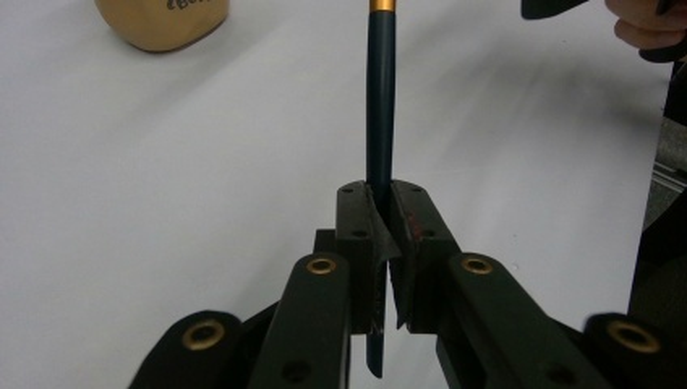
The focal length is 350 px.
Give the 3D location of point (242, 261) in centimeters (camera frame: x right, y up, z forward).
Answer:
(-5.0, -3.3, 17.4)

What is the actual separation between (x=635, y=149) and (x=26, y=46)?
418 millimetres

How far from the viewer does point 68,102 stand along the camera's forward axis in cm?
21.4

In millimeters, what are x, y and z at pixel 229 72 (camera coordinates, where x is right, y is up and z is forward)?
(-78, 84, 239)

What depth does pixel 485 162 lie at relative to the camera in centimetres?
22.0

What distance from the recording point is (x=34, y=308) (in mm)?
155

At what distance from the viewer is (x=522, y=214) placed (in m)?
0.20

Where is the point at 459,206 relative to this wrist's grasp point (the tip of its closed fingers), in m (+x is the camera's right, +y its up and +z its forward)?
(0.057, 0.001, 0.089)

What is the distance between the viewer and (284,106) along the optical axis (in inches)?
9.00

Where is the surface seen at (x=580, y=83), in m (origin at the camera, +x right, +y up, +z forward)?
(0.182, 0.086, 0.268)

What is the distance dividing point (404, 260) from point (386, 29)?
0.05m

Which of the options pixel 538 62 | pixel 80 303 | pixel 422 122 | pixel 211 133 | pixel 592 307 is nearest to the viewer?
pixel 80 303

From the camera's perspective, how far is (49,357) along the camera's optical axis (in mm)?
147

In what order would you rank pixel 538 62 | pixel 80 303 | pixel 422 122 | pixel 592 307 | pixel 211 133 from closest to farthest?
pixel 80 303, pixel 592 307, pixel 211 133, pixel 422 122, pixel 538 62

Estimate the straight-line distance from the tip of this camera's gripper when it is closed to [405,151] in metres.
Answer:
0.12

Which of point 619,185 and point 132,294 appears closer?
point 132,294

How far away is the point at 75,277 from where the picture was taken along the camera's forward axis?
16.4 cm

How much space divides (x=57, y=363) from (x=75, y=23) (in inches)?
9.16

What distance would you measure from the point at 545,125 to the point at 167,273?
0.25 metres

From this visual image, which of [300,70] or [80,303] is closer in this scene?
[80,303]

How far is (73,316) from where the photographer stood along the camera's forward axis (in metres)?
0.15

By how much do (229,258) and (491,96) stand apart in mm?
207

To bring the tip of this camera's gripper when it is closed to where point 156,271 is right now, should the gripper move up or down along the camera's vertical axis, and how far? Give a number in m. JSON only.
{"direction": "down", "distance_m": 0.029}

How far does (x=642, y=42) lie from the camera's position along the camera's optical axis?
0.708ft

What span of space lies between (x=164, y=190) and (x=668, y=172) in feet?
4.44

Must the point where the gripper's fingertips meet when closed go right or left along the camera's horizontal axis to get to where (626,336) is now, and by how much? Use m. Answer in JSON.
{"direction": "right", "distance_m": 0.035}

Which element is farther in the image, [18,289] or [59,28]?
[59,28]
